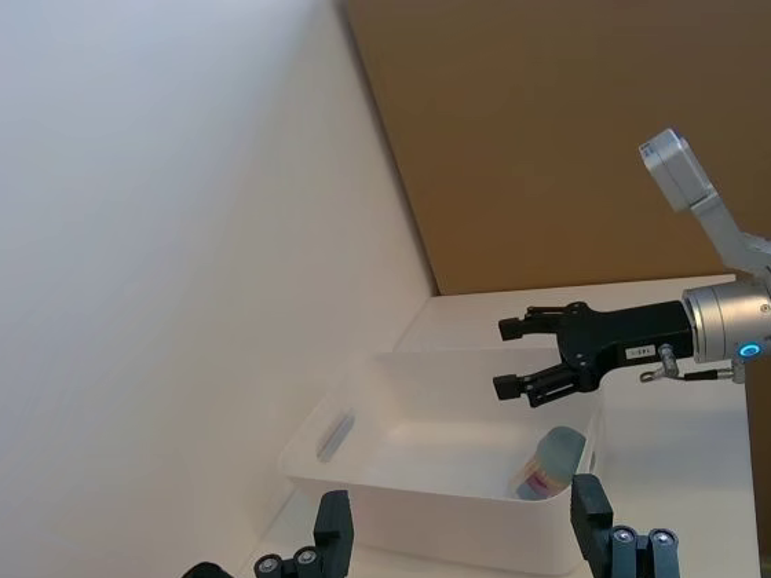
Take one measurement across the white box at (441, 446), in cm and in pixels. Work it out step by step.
Actual size: about 21.6 cm
Endpoints: (425, 557), (455, 351)
Size in pixels = sqrt((455 - 425)^2 + (557 - 351)^2) = 208 px
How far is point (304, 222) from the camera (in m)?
0.71
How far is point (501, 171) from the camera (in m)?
0.82
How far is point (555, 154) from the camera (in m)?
0.78
